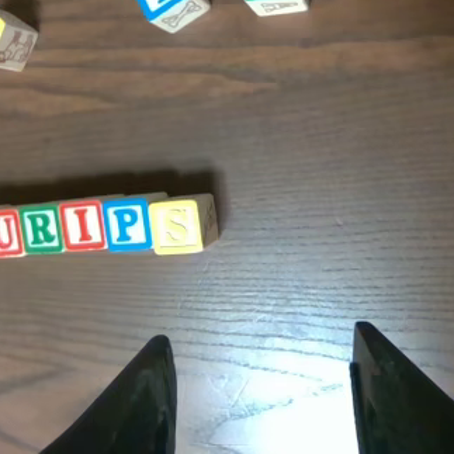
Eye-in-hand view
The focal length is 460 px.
**Question:** Reading the image from left to right, which do you come to first, the green-faced block at (42, 229) or the yellow-lettered cube at (183, 215)?
**Answer:** The green-faced block

**Question:** Would panning the wrist camera slightly right bring the green-faced block at (42, 229) nearer the image centre?
**Answer:** No

